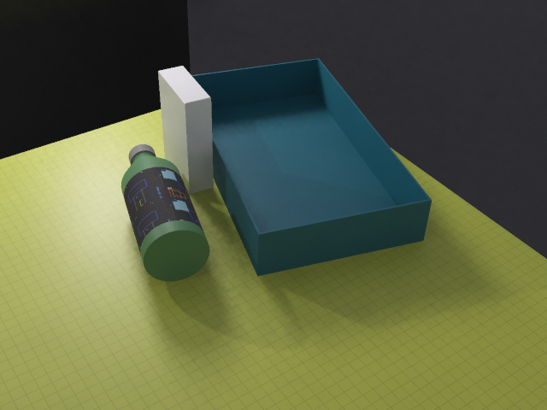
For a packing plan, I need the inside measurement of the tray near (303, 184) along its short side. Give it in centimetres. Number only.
18.1
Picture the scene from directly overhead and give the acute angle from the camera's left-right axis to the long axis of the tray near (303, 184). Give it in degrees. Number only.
71
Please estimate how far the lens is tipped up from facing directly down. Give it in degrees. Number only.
51
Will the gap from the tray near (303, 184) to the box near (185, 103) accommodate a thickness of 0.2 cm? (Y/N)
Y
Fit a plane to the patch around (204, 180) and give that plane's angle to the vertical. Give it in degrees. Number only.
0
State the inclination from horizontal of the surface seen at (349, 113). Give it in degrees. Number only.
90
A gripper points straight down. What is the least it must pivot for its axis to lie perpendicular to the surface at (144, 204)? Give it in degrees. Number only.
35
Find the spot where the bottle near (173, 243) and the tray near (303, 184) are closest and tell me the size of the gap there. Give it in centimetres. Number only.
4.4
